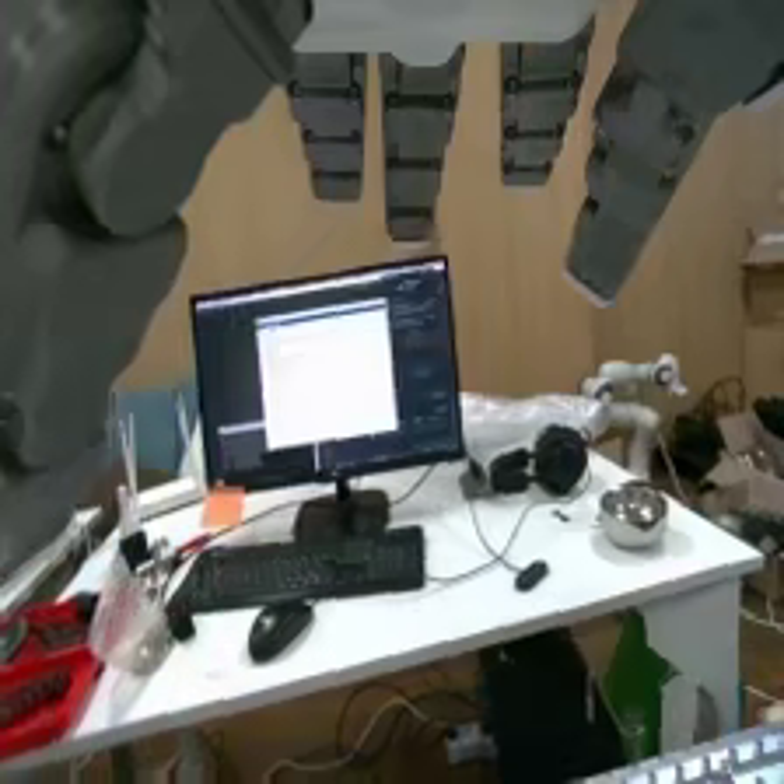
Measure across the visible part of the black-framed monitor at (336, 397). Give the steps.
Physical size ~ 54.0 cm
Opposite edges: (200, 410), (458, 386)
Size in pixels = sqrt((458 - 200)**2 + (410 - 386)**2) = 259 px
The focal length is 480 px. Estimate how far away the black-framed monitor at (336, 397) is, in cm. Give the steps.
Depth = focal length * physical size / size in pixels = 480 * 54.0 / 259 = 100.1 cm
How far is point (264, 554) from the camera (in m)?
0.916
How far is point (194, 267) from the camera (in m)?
2.589
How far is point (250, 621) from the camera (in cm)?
77.0
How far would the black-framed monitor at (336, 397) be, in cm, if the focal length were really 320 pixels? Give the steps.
Depth = focal length * physical size / size in pixels = 320 * 54.0 / 259 = 66.7 cm
